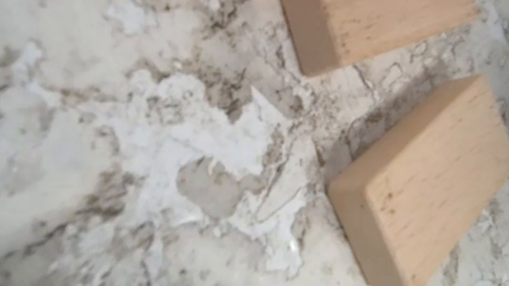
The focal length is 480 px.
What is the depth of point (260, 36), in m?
0.12
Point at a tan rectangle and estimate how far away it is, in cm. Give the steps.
Position in the image: (411, 193)
Endpoints: (385, 134), (468, 228)
Size in the image = √((468 - 385)² + (228 - 134)²) = 125 px
Actual size ≈ 3.3 cm
Distance from the camera = focal length × actual size / size in the image = 480 × 3.3 / 125 = 12.7 cm
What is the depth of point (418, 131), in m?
0.12
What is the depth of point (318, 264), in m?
0.12
